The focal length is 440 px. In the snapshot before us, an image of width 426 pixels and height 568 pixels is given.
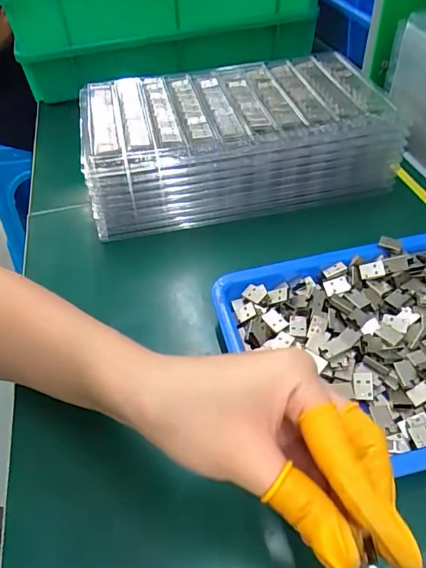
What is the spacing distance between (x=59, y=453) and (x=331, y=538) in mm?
190

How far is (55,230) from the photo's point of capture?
0.48m

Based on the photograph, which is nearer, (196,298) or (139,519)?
(139,519)

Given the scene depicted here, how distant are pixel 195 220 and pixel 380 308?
19.1cm

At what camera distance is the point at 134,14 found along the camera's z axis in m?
0.74

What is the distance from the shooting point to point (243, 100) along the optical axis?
442 millimetres

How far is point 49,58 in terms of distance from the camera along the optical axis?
572mm

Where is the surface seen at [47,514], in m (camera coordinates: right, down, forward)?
(-0.101, 0.140, 0.268)

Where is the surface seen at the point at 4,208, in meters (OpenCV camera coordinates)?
(-0.638, -0.230, 1.346)

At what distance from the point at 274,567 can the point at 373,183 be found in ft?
1.12

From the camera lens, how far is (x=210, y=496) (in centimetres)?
29.2

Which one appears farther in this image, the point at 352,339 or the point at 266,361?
the point at 352,339

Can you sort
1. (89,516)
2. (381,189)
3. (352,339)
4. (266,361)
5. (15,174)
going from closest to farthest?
(266,361) → (89,516) → (352,339) → (381,189) → (15,174)

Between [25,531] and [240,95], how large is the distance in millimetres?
415

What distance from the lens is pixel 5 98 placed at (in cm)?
97.9

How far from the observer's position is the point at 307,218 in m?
0.45

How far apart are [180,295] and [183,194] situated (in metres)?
0.14

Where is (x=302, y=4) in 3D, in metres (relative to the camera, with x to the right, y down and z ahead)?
(0.139, -0.434, 0.684)

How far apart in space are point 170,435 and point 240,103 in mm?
357

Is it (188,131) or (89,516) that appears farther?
(188,131)

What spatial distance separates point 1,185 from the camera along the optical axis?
1.26m

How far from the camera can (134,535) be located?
27.4 centimetres

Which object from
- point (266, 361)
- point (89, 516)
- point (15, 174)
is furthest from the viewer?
point (15, 174)
